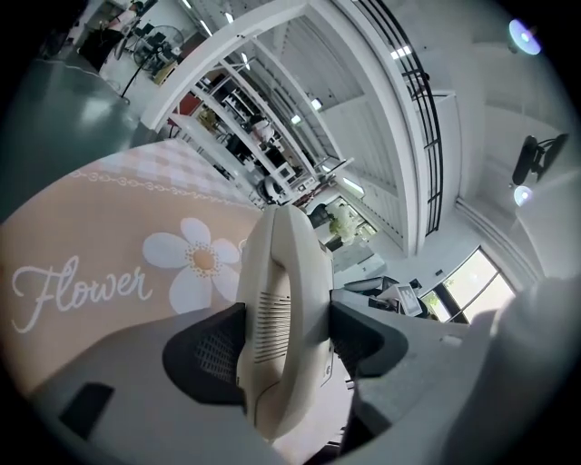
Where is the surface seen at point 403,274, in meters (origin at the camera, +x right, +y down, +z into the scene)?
(2.720, 1.004, 2.619)

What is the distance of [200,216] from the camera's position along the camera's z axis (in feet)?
0.81

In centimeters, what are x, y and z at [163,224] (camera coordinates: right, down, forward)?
(-19.4, -1.2, 16.9)

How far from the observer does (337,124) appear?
105.42 inches

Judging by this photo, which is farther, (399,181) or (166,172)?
(399,181)

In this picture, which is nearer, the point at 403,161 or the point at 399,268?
the point at 403,161

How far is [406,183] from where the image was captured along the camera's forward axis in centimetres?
170.1

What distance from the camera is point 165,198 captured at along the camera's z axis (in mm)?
193

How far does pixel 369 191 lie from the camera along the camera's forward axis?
3.46 m

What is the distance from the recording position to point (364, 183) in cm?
347.9

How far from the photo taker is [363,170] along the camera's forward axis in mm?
3176

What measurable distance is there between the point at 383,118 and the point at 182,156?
2148 millimetres

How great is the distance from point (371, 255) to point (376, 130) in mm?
2826

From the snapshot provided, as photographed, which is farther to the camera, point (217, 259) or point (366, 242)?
point (366, 242)

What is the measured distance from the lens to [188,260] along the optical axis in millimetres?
178

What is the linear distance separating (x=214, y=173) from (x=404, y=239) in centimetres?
367.0

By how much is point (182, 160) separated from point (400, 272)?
3.98 m
